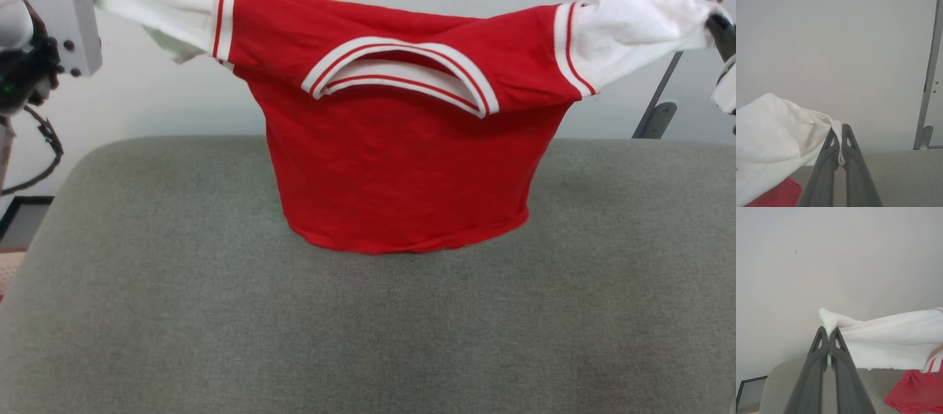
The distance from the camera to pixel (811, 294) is 45.6 cm.
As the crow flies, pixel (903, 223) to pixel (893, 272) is 14.3 cm.
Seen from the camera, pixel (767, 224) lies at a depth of 30.3 cm.
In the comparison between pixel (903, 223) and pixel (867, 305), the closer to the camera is pixel (903, 223).
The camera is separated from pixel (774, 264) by 37.0 cm.
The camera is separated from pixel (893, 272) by 45.5 cm.
